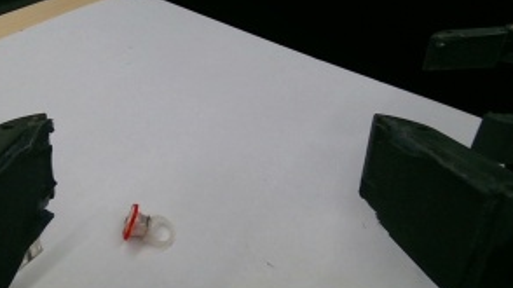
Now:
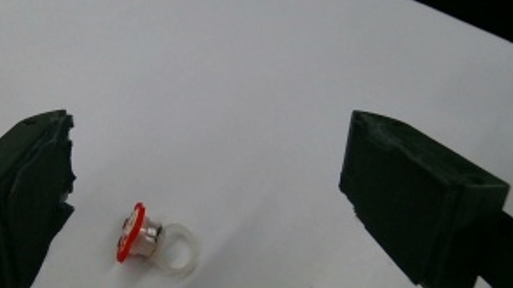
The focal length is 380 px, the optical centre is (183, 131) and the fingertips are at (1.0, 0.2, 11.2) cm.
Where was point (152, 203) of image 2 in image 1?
[146, 204]
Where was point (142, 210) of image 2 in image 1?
[136, 207]
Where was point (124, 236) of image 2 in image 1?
[126, 224]
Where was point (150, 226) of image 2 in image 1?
[142, 216]
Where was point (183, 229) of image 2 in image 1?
[165, 220]
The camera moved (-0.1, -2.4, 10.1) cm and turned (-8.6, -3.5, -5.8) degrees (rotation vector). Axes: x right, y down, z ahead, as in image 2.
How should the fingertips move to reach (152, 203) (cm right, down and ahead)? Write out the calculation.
In image 1: (146, 204)
Lens distortion: small
Without the rotation = (146, 204) rotated by (8.6, 3.5, 5.8) degrees = (166, 143)
Parallax in y = 143 − 203 = -60 px
Pixels from centre = 143 − 131 = 12 px
Depth = (focal length × move down − pixels from centre × move ahead) / parallax = (380 × (-2.4) − 12 × 10.1) / (-60) = (-912 − 121.2) / (-60) = -1033.2 / (-60) = 17.2 cm
Right of the camera = (x − centre x) × depth / focal length = (152 − 183) × 17.2 / 380 = -1.4 cm
Down from the camera = (y − centre y) × depth / focal length = (203 − 131) × 17.2 / 380 = 3.3 cm
Offset = (right, down, depth) − fingertips = (-1.4, 3.3, 17.2) − (1.0, 0.2, 11.2) = (-2.4, 3.1, 6.0) cm
Between the fingers? no
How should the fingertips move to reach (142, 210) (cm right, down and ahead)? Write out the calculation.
In image 1: (136, 207)
Lens distortion: small
Without the rotation = (136, 207) rotated by (8.6, 3.5, 5.8) degrees = (156, 145)
Parallax in y = 145 − 210 = -65 px
Pixels from centre = 145 − 131 = 14 px
Depth = (focal length × move down − pixels from centre × move ahead) / parallax = (380 × (-2.4) − 14 × 10.1) / (-65) = (-912 − 141.4) / (-65) = -1053.4 / (-65) = 16.2 cm
Right of the camera = (x − centre x) × depth / focal length = (142 − 183) × 16.2 / 380 = -1.7 cm
Down from the camera = (y − centre y) × depth / focal length = (210 − 131) × 16.2 / 380 = 3.4 cm
Offset = (right, down, depth) − fingertips = (-1.7, 3.4, 16.2) − (1.0, 0.2, 11.2) = (-2.7, 3.2, 5.0) cm
Between the fingers? no
